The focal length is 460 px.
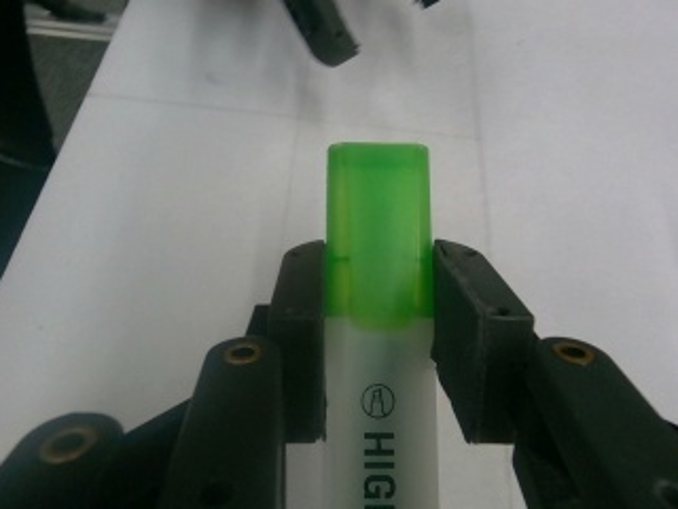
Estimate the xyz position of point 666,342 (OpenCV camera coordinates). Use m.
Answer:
(0.139, 0.037, 0.194)

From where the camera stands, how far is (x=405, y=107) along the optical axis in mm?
244

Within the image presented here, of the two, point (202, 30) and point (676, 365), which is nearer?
point (676, 365)

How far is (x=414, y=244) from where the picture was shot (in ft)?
0.32

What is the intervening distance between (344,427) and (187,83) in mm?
208

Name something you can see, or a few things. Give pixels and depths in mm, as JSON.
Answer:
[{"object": "highlighter", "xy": [378, 255], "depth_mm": 95}]

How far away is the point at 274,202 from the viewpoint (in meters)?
0.21

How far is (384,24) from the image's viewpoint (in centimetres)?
27.1

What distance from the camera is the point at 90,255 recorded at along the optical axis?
0.19 m

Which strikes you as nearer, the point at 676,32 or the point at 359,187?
the point at 359,187

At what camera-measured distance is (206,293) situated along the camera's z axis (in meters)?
0.19

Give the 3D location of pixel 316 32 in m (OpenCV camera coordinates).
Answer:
(-0.010, -0.096, 0.198)

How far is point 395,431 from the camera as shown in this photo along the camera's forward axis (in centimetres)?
9.0

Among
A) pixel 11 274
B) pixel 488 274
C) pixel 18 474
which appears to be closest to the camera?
pixel 18 474

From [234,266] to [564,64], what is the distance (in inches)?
8.80

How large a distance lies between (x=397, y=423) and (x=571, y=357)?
0.04 meters

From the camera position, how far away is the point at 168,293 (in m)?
0.19

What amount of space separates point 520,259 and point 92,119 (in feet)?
0.70
